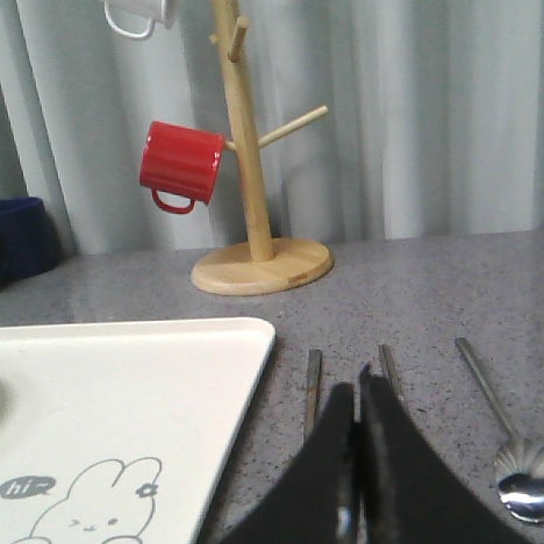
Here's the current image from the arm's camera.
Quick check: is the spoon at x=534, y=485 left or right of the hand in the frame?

right

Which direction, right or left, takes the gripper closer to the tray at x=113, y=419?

left

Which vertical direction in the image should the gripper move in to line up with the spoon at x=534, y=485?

down

